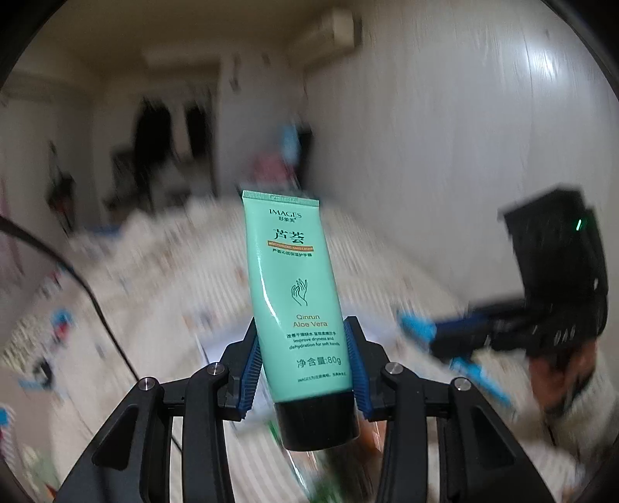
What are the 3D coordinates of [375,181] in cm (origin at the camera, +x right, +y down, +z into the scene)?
(35.3, -40.4, 108.1)

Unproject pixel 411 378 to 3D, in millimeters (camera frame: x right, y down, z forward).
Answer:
(38, 41, 71)

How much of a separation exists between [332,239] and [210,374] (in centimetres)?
72.4

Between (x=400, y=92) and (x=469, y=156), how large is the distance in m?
0.446

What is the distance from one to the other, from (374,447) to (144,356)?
0.437 meters

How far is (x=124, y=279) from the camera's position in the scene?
0.592 metres

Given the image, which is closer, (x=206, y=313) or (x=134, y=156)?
(x=206, y=313)

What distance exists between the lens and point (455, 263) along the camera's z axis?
73.2cm

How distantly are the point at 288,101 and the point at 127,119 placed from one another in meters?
1.721

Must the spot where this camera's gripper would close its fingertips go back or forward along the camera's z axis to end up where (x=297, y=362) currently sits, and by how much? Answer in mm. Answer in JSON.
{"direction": "back", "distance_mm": 42}

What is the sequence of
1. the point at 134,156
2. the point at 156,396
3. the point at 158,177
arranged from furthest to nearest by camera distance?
the point at 158,177
the point at 134,156
the point at 156,396

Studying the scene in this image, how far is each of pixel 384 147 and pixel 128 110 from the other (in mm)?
2511

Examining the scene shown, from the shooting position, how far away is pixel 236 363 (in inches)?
3.20

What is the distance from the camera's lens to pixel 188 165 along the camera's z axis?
7.300ft

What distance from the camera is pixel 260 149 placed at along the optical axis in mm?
2003

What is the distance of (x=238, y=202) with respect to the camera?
4.065 feet

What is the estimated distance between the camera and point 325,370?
0.289 ft

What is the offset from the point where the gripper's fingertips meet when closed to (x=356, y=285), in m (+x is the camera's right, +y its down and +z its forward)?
(0.125, 0.016, 0.422)

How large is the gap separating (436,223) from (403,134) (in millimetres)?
408

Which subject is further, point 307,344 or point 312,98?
point 312,98

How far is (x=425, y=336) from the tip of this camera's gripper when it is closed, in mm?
79

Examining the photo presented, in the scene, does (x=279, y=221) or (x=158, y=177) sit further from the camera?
(x=158, y=177)

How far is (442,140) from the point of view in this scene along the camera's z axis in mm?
669

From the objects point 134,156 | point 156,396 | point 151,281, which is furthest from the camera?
point 134,156

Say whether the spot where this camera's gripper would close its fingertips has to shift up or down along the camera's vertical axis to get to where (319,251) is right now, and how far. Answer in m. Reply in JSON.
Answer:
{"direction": "up", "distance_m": 0.041}

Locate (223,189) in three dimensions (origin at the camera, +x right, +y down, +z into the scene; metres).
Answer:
(-0.756, -0.708, 2.082)

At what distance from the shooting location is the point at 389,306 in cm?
51.5
